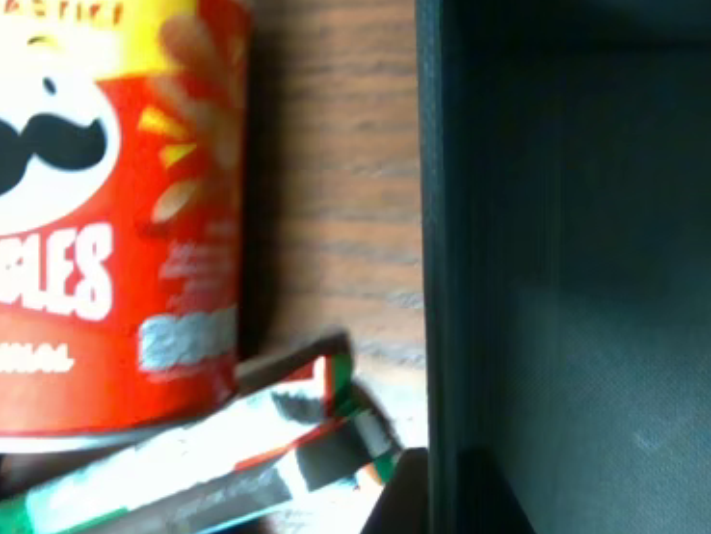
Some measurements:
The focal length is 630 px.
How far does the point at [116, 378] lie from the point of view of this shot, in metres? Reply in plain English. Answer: Estimated at 0.13 m.
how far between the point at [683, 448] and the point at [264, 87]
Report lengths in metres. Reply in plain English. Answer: My estimate is 0.15 m.
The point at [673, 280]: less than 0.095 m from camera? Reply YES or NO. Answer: NO
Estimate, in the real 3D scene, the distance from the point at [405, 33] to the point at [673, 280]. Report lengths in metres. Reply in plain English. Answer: 0.09 m or so.
